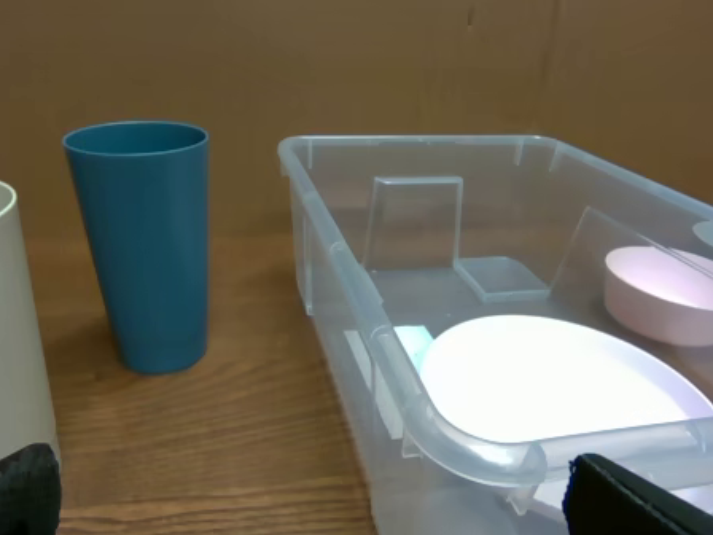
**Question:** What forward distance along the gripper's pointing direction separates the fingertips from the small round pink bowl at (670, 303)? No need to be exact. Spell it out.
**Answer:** Twenty-six centimetres

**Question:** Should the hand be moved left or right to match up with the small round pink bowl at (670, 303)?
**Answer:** Right

